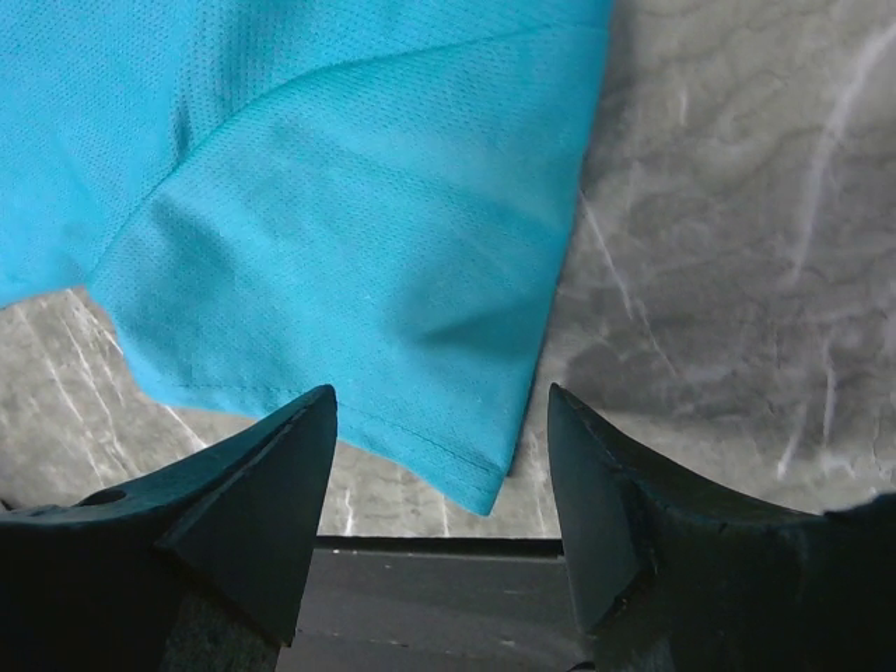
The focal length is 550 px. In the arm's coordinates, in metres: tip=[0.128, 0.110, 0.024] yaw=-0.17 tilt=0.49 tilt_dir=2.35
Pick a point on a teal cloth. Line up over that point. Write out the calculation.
Teal cloth: pixel (303, 195)
Where the gripper would land: (462, 369)
Offset right in the image ≈ -0.046 m
Offset up in the image ≈ 0.047 m
Image right, in the arm's axes = (cos(yaw), sin(yaw)) = (cos(-0.17), sin(-0.17)) = (0.986, -0.169)
Image up, in the arm's axes = (-sin(yaw), cos(yaw)) = (0.169, 0.986)
Move = offset right × image right + offset up × image up = -0.046 × (0.986, -0.169) + 0.047 × (0.169, 0.986) = (-0.037, 0.054) m
Target = tip + move = (0.128, 0.110) + (-0.037, 0.054) = (0.091, 0.164) m
Distance to move = √((-0.037)² + 0.054²) = 0.065 m
Lined up already (within 0.02 m)? 0.065 ≥ 0.02, so no
